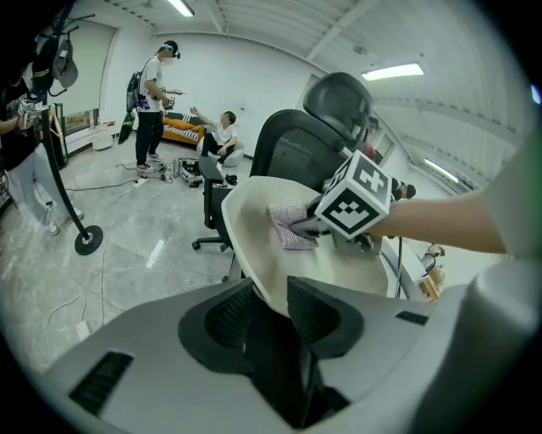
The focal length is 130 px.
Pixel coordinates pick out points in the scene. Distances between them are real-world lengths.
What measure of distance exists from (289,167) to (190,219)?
112.9cm

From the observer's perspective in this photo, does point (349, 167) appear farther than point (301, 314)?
Yes

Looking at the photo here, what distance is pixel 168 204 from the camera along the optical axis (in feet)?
3.632

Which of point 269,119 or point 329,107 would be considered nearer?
point 269,119

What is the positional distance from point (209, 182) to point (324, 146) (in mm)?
462

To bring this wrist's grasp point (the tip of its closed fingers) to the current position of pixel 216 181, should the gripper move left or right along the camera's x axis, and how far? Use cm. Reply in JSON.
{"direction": "left", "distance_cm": 24.3}

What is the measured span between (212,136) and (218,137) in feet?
0.308

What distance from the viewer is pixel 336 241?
0.640 ft

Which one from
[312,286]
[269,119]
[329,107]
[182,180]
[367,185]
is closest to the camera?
[312,286]

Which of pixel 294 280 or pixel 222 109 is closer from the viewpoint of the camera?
pixel 294 280

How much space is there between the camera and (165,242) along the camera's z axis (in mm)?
850

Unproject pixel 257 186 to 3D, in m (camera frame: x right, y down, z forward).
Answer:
(-0.026, -0.056, 0.232)

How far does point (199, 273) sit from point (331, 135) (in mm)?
1074

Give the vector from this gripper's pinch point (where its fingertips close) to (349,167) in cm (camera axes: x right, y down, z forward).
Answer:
(7.8, -10.7, 1.2)

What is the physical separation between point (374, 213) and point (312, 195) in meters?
0.211

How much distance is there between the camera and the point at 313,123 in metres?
0.250

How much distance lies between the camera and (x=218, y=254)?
0.991 m

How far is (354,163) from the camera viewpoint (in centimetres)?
12.2

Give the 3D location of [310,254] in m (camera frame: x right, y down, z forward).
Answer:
(0.086, 0.084, 0.262)

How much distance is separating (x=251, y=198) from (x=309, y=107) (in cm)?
27.1

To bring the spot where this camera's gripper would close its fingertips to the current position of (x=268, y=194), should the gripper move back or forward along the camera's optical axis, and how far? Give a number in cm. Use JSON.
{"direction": "forward", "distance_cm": 15.0}

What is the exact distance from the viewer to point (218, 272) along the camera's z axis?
0.882 meters

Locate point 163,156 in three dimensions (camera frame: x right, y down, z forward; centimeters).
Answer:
(-187.6, -104.4, 170.3)

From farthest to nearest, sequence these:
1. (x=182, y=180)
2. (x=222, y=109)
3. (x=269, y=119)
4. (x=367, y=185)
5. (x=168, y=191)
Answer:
(x=222, y=109)
(x=182, y=180)
(x=168, y=191)
(x=269, y=119)
(x=367, y=185)

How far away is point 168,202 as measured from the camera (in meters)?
1.126

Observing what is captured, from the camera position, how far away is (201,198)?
54.06 inches

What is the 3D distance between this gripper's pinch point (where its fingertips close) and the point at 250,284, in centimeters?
2.8
